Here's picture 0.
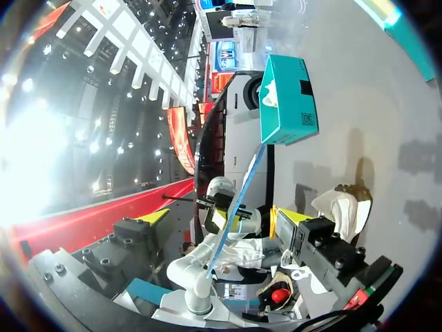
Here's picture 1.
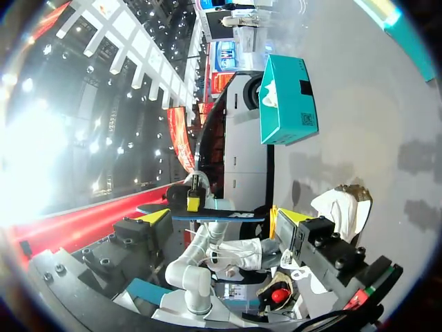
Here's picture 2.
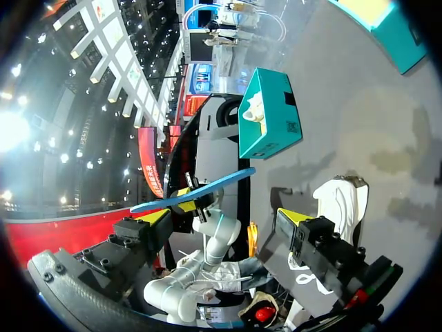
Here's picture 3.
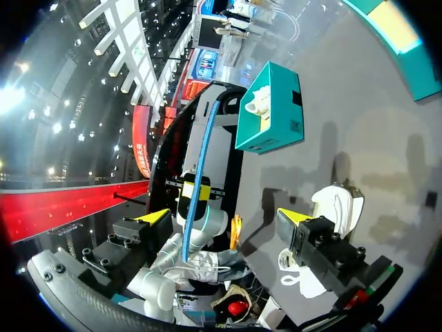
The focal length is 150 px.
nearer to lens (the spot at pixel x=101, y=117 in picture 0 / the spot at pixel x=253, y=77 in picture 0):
The spot at pixel x=253, y=77 in picture 0
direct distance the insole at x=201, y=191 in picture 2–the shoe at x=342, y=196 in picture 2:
0.26 meters
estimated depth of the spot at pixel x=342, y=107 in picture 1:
0.25 meters
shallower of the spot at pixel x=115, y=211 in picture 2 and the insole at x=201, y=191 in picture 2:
The insole at x=201, y=191 in picture 2
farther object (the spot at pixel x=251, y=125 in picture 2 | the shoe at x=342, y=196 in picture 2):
The spot at pixel x=251, y=125 in picture 2
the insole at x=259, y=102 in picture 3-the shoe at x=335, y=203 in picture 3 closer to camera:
The shoe
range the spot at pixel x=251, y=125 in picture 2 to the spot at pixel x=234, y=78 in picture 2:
5.17 meters
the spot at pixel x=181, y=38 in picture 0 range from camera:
6.63 meters
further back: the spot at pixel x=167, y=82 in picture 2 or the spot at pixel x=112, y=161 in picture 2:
The spot at pixel x=167, y=82 in picture 2
